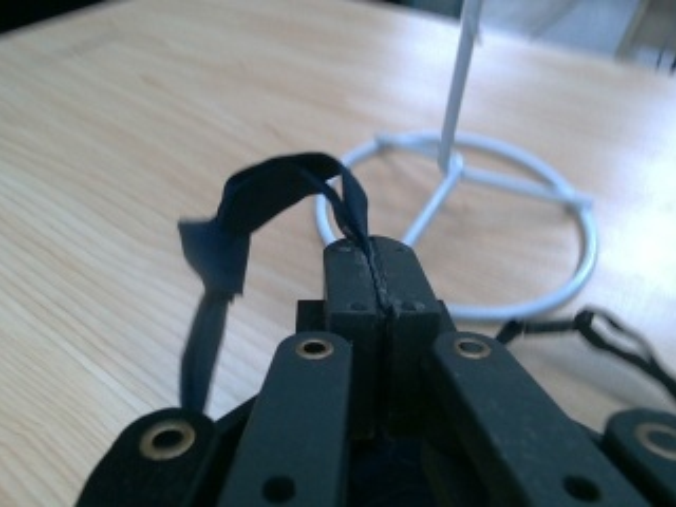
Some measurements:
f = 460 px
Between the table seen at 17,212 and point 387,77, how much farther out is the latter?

11.1 centimetres.

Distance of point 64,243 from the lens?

21.2 centimetres.

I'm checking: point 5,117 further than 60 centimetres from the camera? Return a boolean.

False

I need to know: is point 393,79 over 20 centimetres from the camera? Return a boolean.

True

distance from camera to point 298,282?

19.8 centimetres.

